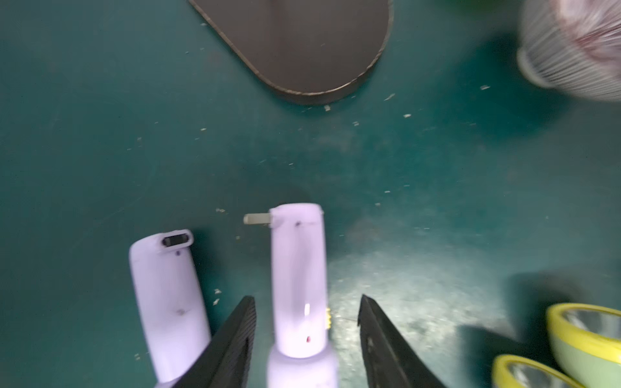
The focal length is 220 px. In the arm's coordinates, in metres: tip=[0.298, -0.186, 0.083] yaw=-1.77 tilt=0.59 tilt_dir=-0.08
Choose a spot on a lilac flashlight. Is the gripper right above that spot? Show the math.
Lilac flashlight: pixel (299, 268)
Going straight down, the gripper lands at: (311, 283)
Error right in the image ≈ -0.007 m
Error up in the image ≈ 0.009 m
Image right, in the arm's axes = (cos(yaw), sin(yaw)) = (cos(-1.77), sin(-1.77)) = (-0.198, -0.980)
Image up, in the arm's axes = (-sin(yaw), cos(yaw)) = (0.980, -0.198)
Move = error right × image right + error up × image up = -0.007 × (-0.198, -0.980) + 0.009 × (0.980, -0.198) = (0.010, 0.005) m
New position = tip + move = (0.298, -0.186) + (0.010, 0.005) = (0.308, -0.181) m
Length of the move = √(0.010² + 0.005²) = 0.011 m
Lined up (within 0.02 m)? 0.011 < 0.02, so yes
